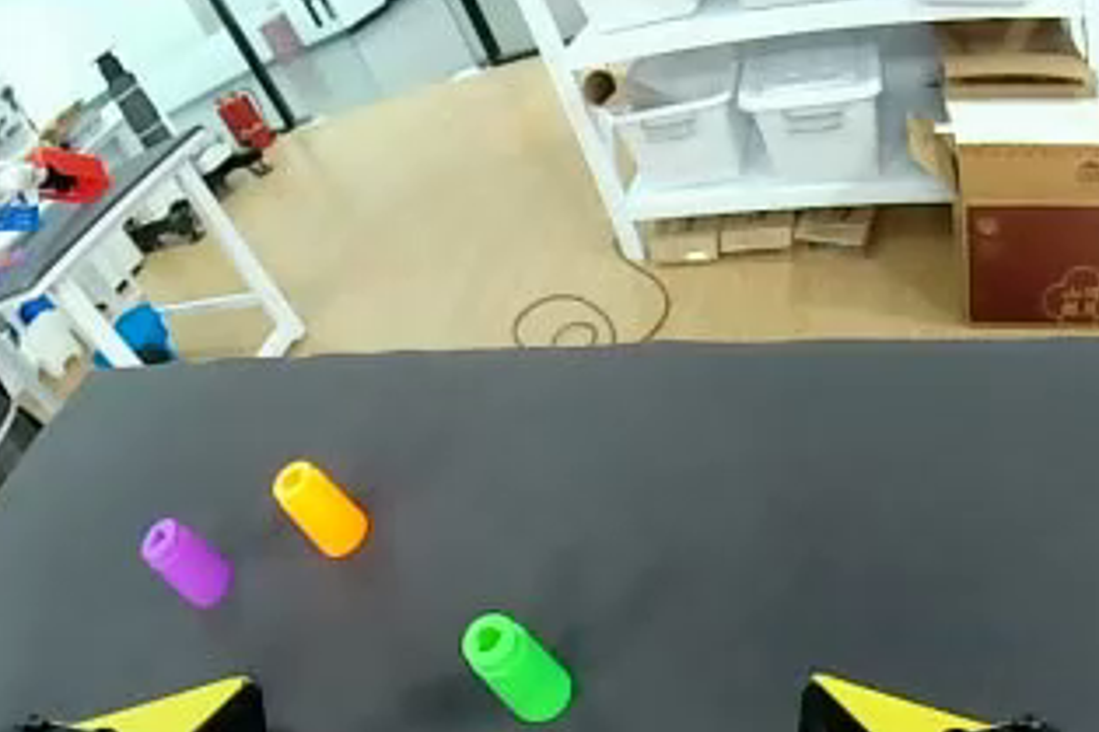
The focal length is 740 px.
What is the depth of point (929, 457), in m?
0.312
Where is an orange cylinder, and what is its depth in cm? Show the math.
Location: (306, 492)
Edges: (282, 470), (356, 544)
Apparent size = sqrt((356 - 282)^2 + (544 - 470)^2) = 105 px
Physical size: about 6.0 cm
Depth = focal length * physical size / apparent size = 740 * 6.0 / 105 = 42.3 cm
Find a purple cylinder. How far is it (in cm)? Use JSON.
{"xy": [173, 544], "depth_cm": 40.4}
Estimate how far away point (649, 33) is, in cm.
143.7
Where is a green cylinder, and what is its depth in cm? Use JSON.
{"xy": [502, 649], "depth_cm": 27.7}
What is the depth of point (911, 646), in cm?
25.9
